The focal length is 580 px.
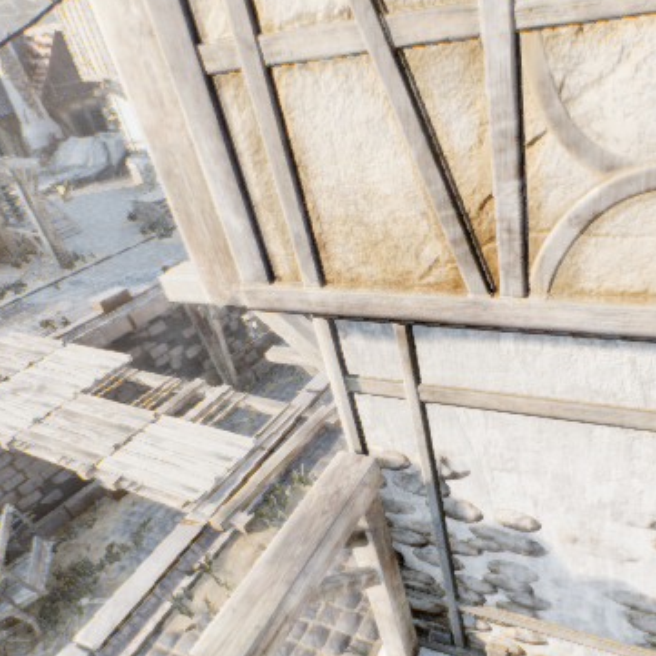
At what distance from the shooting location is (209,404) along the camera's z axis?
9.61 metres

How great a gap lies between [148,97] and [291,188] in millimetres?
714

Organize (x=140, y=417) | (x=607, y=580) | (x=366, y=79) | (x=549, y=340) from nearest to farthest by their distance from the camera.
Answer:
1. (x=366, y=79)
2. (x=549, y=340)
3. (x=607, y=580)
4. (x=140, y=417)

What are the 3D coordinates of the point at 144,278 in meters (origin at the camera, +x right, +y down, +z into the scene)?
(-4.62, -1.14, 16.27)

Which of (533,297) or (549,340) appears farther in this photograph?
(549,340)

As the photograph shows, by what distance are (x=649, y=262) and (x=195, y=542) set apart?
6539 mm

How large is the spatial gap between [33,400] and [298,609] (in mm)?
9624

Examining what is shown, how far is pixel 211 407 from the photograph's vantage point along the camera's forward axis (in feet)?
31.7

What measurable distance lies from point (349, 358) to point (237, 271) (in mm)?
707

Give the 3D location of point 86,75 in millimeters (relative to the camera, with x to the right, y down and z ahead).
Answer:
(-8886, -9337, 25105)

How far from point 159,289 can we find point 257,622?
43.9ft

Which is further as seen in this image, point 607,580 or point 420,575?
point 420,575

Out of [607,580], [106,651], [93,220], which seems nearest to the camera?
[607,580]

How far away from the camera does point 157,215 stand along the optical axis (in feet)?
67.0

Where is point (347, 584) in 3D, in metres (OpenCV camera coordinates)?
(0.12, 1.49, 3.21)

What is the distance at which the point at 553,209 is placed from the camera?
1951 millimetres

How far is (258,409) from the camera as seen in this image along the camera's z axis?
9.38 meters

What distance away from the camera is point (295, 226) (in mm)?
2513

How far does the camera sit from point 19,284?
57.5ft

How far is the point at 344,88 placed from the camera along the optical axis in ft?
7.05

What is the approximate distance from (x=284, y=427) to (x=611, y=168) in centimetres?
718

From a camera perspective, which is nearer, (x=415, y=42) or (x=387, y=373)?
(x=415, y=42)

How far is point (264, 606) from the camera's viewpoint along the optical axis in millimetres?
2539
